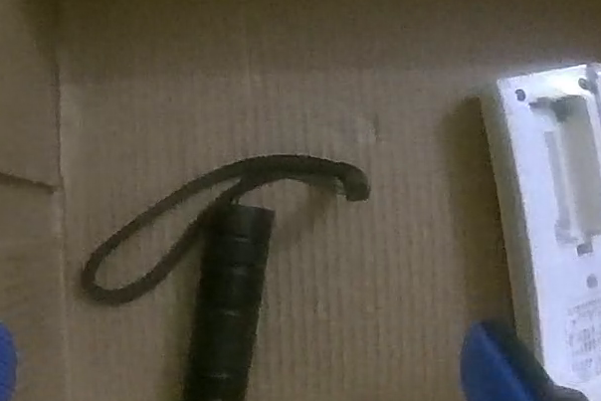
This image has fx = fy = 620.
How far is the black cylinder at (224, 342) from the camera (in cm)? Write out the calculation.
Real size ≈ 1.9 cm
Opposite edges: (191, 338), (253, 347)
Size in the image = √((253 − 191)² + (347 − 338)²) = 63 px
Distance from the camera = focal length × real size ÷ size in the image = 620 × 1.9 ÷ 63 = 18.7 cm
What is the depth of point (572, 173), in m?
0.179
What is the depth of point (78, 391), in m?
0.186
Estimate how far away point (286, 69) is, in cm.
20.2
